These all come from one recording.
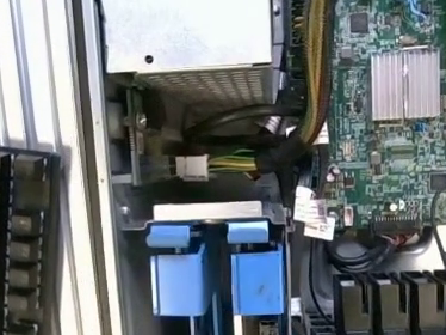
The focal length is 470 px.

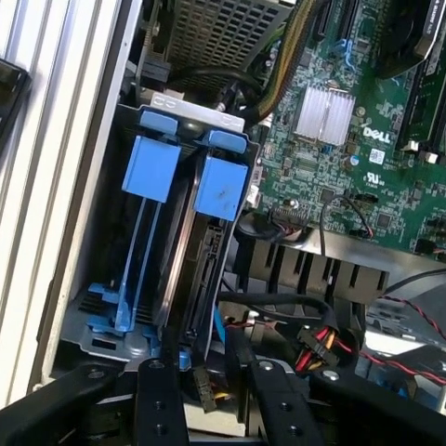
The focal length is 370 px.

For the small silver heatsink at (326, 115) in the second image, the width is 0.043 m.
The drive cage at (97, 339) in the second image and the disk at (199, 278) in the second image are 0.061 m apart.
